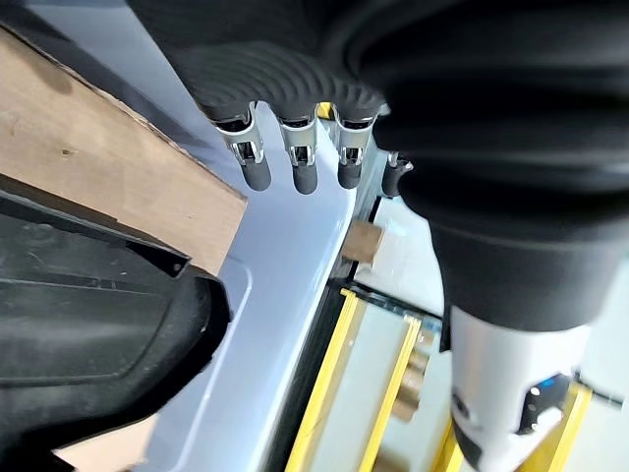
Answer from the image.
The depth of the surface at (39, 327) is 0.177m.
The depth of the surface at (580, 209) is 0.051m.
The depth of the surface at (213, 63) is 0.075m.
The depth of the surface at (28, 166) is 0.151m.
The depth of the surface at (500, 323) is 0.065m.
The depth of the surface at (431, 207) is 0.065m.
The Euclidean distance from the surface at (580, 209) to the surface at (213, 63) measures 0.083m.
